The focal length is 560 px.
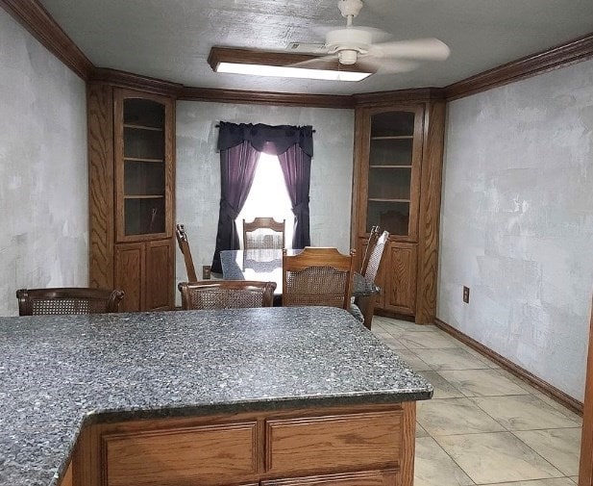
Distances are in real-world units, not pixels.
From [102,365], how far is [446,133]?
4381mm

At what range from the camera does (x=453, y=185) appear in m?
5.07

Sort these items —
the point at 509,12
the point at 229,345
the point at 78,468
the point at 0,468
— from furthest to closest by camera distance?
the point at 509,12 → the point at 229,345 → the point at 78,468 → the point at 0,468

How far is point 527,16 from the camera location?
290cm

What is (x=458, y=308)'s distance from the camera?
16.3 feet

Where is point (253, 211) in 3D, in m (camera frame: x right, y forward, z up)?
(-0.44, 5.66, 0.32)

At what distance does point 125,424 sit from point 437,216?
4.44 metres

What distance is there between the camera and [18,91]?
284 centimetres

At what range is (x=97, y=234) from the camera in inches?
186

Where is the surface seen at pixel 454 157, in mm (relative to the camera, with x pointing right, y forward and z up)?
(1430, 5070, 776)

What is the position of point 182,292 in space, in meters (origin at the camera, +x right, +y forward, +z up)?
(-0.47, 2.29, -0.20)

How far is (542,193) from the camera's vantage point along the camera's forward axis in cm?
373

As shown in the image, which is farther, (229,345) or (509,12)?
(509,12)

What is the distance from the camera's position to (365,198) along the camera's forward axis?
564 centimetres

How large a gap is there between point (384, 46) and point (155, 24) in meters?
1.37

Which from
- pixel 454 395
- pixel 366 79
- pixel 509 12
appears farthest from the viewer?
pixel 366 79

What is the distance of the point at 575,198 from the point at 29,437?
10.7ft

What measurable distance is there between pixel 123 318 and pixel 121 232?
2.99m

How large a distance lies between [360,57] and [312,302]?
5.49 ft

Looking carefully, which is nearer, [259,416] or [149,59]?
[259,416]

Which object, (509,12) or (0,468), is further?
(509,12)

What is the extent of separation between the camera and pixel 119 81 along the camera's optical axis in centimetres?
466

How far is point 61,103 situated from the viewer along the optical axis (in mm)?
3727
